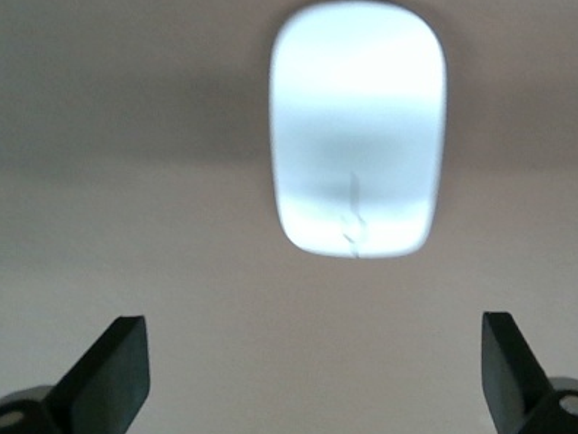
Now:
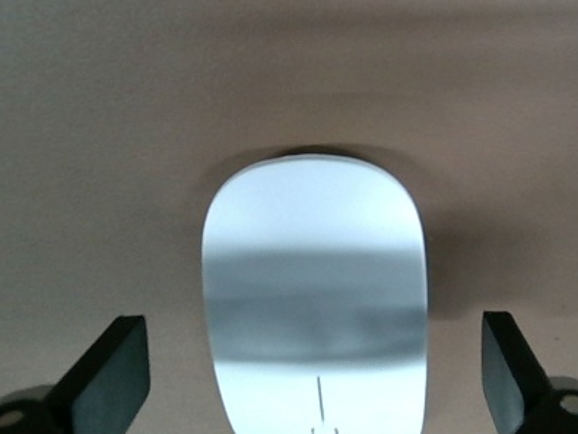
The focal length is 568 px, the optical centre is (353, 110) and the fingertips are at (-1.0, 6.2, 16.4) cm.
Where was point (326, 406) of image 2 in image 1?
[359, 208]
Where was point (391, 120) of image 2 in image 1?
out of view
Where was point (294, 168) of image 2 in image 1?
[345, 12]
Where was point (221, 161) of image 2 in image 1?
[283, 7]
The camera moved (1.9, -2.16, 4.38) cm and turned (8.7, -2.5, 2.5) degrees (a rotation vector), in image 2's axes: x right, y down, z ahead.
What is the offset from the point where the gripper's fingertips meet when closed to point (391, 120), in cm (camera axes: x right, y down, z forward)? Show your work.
Match in image 1: out of view, so can't triangulate
Depth by eye ≈ 14.5 cm
Right of the camera = (x − centre x) × depth / focal length = (391 − 353) × 14.5 / 568 = 1.0 cm
Down from the camera = (y − centre y) × depth / focal length = (120 − 110) × 14.5 / 568 = 0.3 cm
From the fingertips = (right, down, depth) − fingertips = (1.0, 0.3, 14.5) − (-1.0, 6.2, 16.4) = (2.0, -5.9, -1.9) cm
Between the fingers? no
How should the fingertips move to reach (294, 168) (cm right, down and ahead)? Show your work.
Match in image 1: (345, 12)
Lens distortion: small
Without the rotation = (345, 12) rotated by (-8.7, 2.5, -2.5) degrees = (367, 99)
Disparity in x = 367 − 294 = 73 px
Pixels from centre = 367 − 353 = 14 px
Depth = (focal length × move right − pixels from centre × move ahead) / disparity = (568 × 1.9 − 14 × 4.38) / 73 = (1079.2 − 61.32) / 73 = 1017.88 / 73 = 13.9 cm
Right of the camera = (x − centre x) × depth / focal length = (294 − 353) × 13.9 / 568 = -1.4 cm
Down from the camera = (y − centre y) × depth / focal length = (168 − 110) × 13.9 / 568 = 1.4 cm
From the fingertips = (right, down, depth) − fingertips = (-1.4, 1.4, 13.9) − (-1.0, 6.2, 16.4) = (-0.4, -4.8, -2.5) cm
Between the fingers? no
